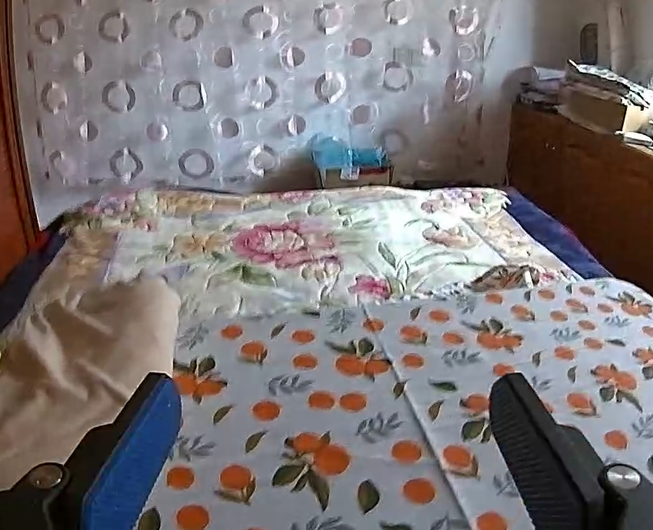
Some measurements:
- deeper of the bed located at column 346, row 512 and the point at column 174, row 74: The point at column 174, row 74
- estimated depth of the point at column 235, row 117: 194cm
- the beige cloth located at column 77, row 359 depth value: 30cm
